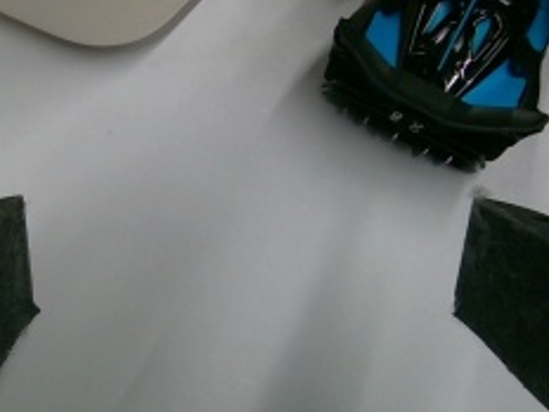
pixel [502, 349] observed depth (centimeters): 9.5
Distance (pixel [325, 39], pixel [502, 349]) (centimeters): 15.0
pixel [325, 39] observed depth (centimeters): 21.2
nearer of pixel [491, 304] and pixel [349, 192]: pixel [491, 304]
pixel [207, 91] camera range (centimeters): 18.6
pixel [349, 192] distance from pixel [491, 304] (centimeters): 8.2
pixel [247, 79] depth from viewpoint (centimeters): 19.2
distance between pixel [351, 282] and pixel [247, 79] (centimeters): 8.4
